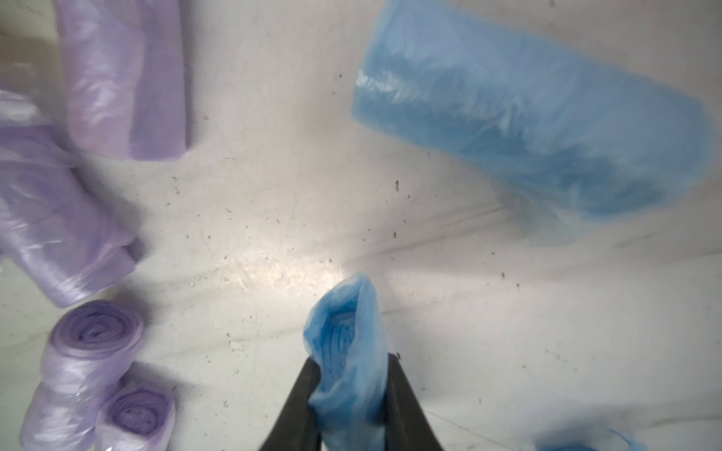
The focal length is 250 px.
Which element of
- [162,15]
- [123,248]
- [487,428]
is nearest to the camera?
[162,15]

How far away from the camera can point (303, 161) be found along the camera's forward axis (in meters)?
0.114

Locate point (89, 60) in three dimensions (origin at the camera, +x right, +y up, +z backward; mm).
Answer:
(-85, 50, -81)

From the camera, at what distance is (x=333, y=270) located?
0.421 ft

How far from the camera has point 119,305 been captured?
14.0 centimetres

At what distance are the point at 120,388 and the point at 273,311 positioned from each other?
4.72 inches

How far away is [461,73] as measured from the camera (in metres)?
0.071

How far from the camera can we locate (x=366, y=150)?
0.362 feet

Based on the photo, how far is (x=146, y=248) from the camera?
13.3 cm

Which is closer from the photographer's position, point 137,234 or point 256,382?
point 137,234

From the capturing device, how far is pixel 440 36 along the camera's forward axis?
0.234 ft

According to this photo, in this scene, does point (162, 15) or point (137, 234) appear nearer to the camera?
point (162, 15)

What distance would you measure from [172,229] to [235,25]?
9.3 cm

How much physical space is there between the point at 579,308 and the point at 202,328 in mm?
199

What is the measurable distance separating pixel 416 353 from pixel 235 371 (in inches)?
4.25

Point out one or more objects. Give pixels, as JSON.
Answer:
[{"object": "blue roll", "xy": [346, 331]}]

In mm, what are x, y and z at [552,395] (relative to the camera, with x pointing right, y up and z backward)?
(109, -87, -138)

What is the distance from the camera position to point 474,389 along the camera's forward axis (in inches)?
5.56
